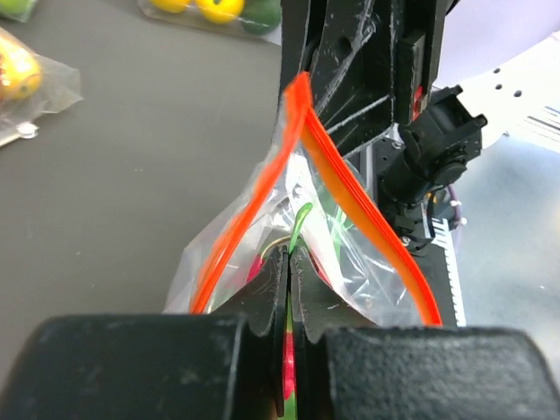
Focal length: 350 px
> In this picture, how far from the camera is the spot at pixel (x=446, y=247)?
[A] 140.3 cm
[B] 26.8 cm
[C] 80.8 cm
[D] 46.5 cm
[D]
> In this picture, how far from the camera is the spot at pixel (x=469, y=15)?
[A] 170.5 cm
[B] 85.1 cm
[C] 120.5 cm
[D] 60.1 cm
[D]
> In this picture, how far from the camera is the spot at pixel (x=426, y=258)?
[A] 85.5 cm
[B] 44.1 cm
[B]
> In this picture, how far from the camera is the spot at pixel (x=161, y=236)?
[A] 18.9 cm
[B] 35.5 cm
[B]
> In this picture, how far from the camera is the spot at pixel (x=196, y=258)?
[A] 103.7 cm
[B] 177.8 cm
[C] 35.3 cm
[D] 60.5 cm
[C]
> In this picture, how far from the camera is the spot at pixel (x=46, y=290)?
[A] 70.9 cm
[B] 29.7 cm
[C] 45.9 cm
[B]
